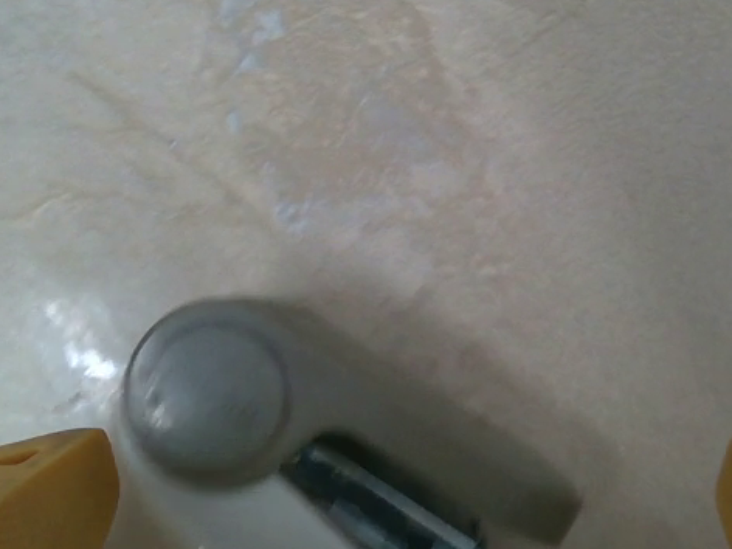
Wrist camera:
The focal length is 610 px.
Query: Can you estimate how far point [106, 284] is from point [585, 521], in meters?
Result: 0.097 meters.
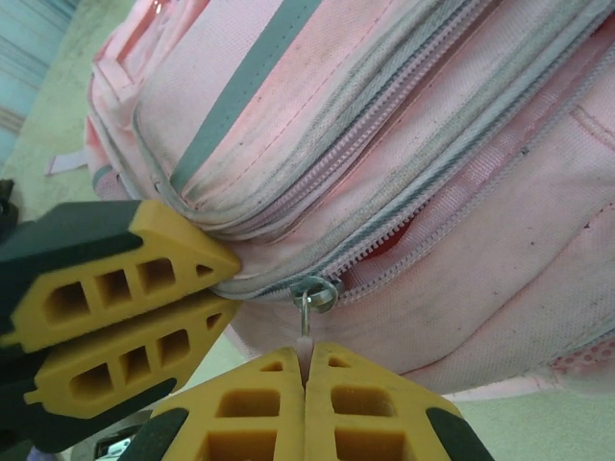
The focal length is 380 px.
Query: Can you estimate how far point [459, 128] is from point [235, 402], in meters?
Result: 0.072 meters.
